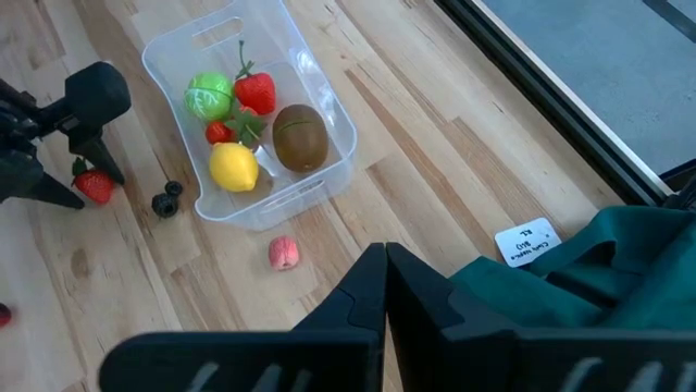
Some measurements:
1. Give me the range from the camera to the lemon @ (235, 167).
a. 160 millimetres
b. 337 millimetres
b
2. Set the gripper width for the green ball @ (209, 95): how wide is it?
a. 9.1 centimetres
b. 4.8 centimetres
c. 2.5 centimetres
b
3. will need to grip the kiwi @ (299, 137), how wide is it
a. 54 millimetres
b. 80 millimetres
a
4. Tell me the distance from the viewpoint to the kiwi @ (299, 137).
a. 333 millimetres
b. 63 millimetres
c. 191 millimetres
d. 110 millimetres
a
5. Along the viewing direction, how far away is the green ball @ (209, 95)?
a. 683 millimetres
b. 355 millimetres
b
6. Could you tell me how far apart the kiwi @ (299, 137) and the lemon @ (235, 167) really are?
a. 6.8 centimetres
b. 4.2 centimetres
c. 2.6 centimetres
a
